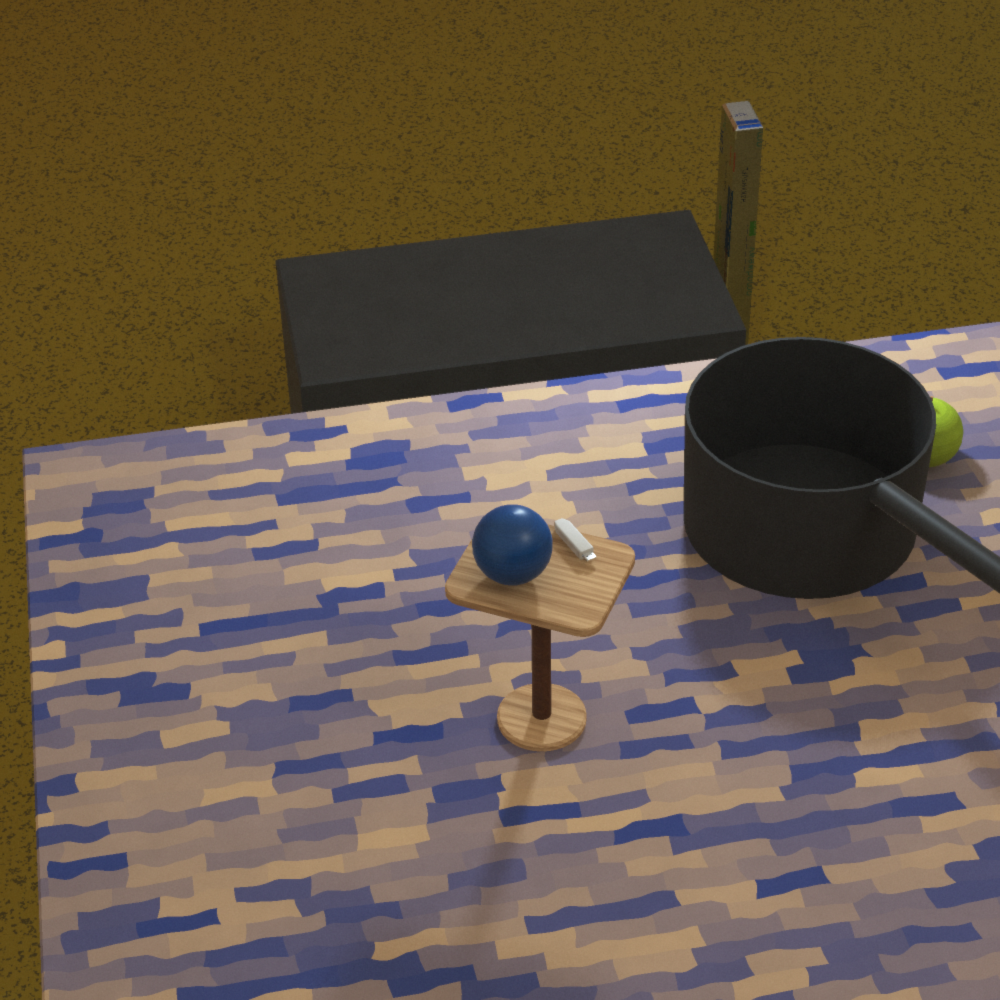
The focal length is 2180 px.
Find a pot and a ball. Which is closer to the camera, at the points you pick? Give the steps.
Pot: pixel (818, 443), depth ≈ 188.4 cm
Ball: pixel (512, 544), depth ≈ 150.0 cm
Comparison: 150.0 < 188.4
Closer: ball
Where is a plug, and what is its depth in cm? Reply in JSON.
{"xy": [574, 540], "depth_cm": 156.1}
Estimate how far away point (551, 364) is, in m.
2.998
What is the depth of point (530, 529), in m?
1.505
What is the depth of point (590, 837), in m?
1.563
